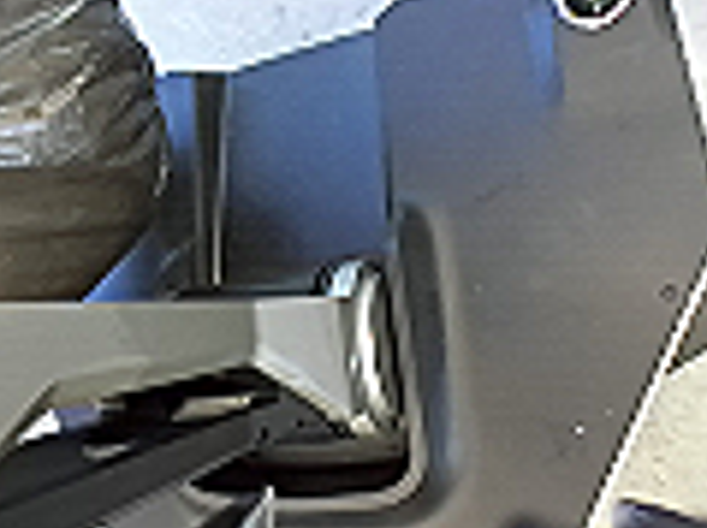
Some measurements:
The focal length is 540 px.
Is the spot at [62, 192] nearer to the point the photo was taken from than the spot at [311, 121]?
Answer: yep
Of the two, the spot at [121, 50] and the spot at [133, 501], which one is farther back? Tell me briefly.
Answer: I'd go with the spot at [121, 50].
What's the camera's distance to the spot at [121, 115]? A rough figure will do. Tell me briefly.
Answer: That's 34 centimetres.
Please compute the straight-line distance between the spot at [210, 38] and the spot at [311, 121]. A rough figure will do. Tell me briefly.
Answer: It comes to 43 centimetres.
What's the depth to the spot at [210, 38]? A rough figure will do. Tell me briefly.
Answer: That's 81 centimetres.
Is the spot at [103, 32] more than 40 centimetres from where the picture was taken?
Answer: nope
